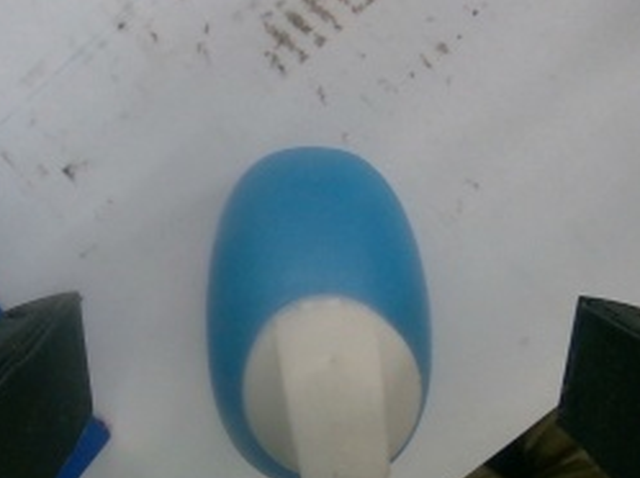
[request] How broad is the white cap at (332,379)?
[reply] 3.2 centimeters, roughly.
